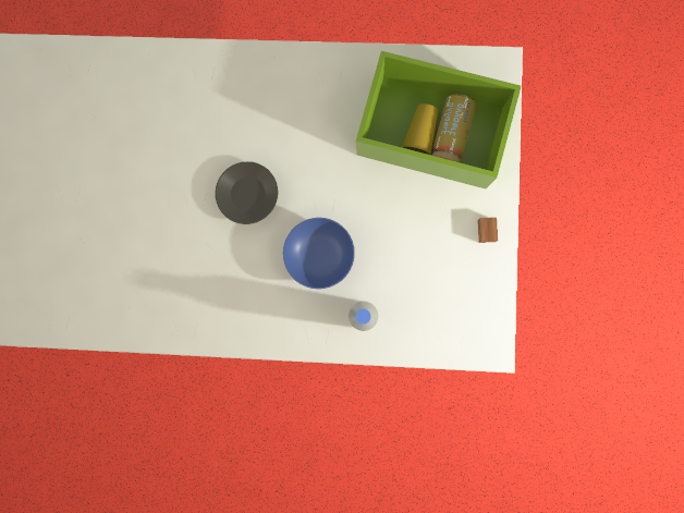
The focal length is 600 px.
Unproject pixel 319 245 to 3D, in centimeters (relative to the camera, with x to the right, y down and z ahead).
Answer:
(-5.0, -2.5, 135.7)

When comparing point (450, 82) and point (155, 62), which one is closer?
point (450, 82)

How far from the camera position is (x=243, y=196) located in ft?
4.506

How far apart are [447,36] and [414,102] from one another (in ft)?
2.540

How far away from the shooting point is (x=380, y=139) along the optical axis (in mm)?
1371

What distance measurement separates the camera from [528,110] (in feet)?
6.518

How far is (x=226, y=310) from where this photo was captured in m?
1.358

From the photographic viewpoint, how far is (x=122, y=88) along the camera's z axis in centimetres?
141.1

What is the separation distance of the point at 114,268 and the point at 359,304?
22.90 inches

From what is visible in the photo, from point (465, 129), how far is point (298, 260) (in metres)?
0.465

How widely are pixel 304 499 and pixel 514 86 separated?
54.82 inches

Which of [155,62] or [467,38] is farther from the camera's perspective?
[467,38]

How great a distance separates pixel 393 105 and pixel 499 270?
444mm

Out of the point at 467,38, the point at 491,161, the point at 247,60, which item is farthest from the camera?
the point at 467,38

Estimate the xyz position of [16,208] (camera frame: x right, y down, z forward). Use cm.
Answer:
(-75.6, -11.1, 139.9)

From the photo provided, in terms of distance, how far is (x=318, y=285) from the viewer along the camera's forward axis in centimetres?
131.7

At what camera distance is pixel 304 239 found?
1.353 meters

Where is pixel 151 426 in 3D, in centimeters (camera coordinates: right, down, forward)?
(-61.8, 55.2, 195.7)

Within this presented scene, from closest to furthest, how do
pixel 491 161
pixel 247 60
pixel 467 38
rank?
pixel 491 161 → pixel 247 60 → pixel 467 38

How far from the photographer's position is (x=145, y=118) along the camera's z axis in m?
1.403

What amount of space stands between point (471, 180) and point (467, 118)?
0.134m

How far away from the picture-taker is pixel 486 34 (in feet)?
6.607

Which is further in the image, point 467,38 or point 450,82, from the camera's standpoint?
point 467,38
